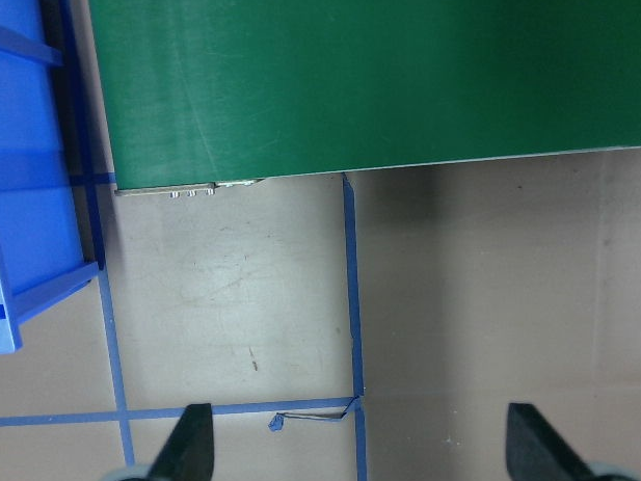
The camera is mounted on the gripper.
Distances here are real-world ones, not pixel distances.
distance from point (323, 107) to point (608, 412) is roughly 0.42m
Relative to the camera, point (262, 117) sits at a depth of 0.37m.
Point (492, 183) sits 0.44m from the camera.
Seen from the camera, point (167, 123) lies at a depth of 0.37m.
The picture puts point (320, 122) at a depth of 0.37m.
